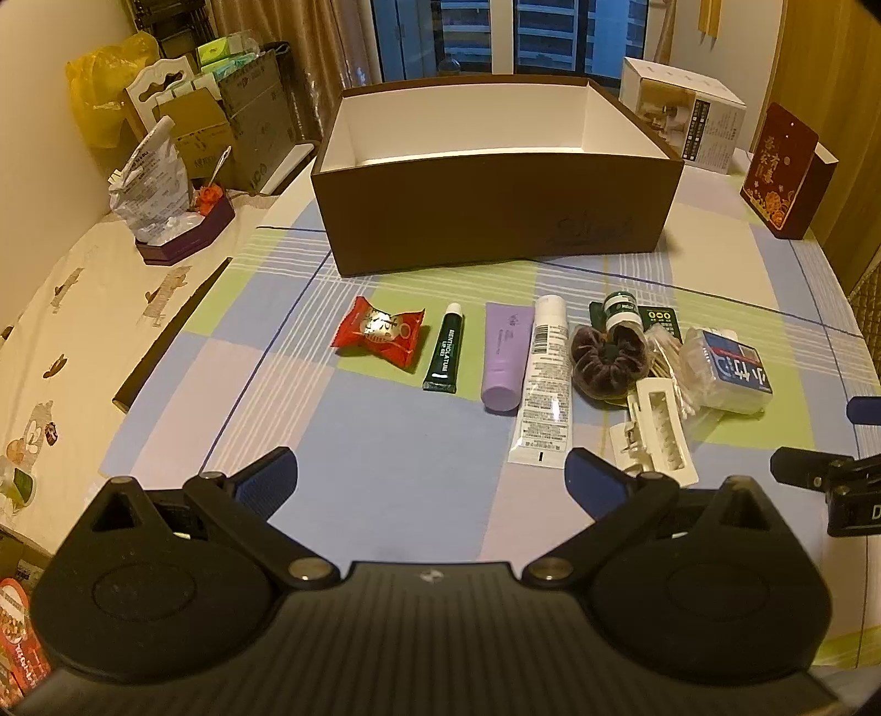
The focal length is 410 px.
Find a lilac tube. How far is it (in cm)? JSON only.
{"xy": [504, 358], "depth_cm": 29.8}
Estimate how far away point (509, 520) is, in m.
0.25
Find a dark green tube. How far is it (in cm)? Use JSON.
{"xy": [445, 352], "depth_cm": 32.7}
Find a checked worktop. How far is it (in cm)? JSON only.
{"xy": [385, 441], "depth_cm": 29.2}
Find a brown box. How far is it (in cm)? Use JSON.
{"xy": [495, 221], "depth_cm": 36.6}
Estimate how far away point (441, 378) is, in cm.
31.5
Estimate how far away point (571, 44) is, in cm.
228.1
